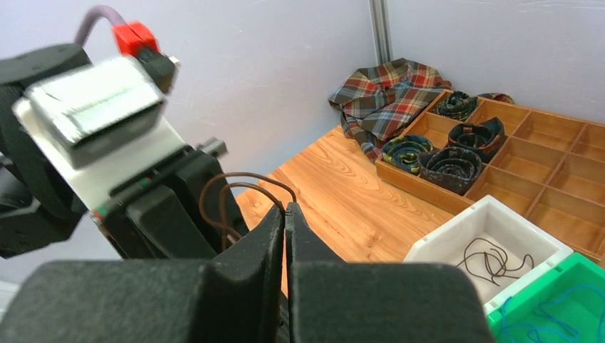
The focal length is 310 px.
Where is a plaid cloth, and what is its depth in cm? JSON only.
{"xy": [385, 94], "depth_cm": 74.7}
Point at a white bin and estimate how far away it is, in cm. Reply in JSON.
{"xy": [488, 221], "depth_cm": 47.3}
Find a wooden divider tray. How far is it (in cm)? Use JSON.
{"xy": [541, 146], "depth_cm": 52.3}
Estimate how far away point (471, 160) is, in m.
0.53
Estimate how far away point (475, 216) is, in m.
0.46
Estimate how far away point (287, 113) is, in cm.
77.6
